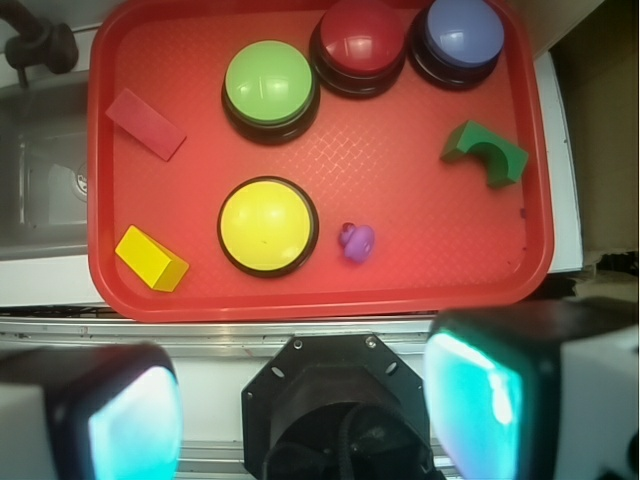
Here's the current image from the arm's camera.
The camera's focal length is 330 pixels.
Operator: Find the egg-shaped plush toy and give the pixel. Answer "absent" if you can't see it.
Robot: absent
